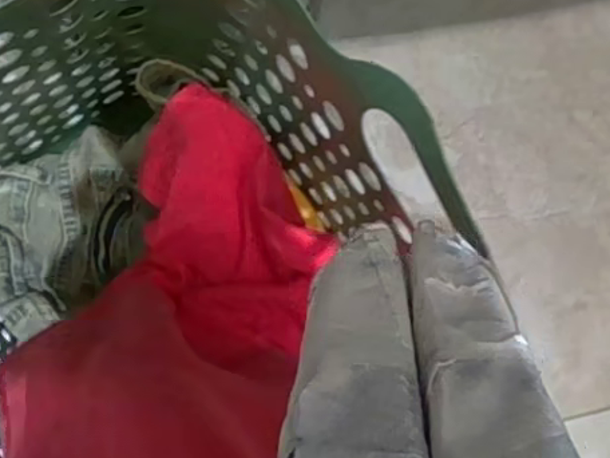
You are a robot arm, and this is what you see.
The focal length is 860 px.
The distance from the camera to the spot at (x=34, y=153) is 0.691 meters.
The actual distance between the spot at (x=586, y=417) and the spot at (x=26, y=11) is close to 0.659 meters.
Between the spot at (x=569, y=338) and the spot at (x=56, y=109), the one closer to the camera is the spot at (x=56, y=109).
The estimated depth of the spot at (x=586, y=417) from the camera is 0.854 meters.
The spot at (x=26, y=11) sits 0.454 meters from the camera.
From where the picture was taken, the spot at (x=43, y=287) is about 0.693 meters away.
The photo places the spot at (x=352, y=35) at a depth of 0.782 meters.
As the crow flies, the spot at (x=43, y=287) to the spot at (x=34, y=153) is 0.106 meters.
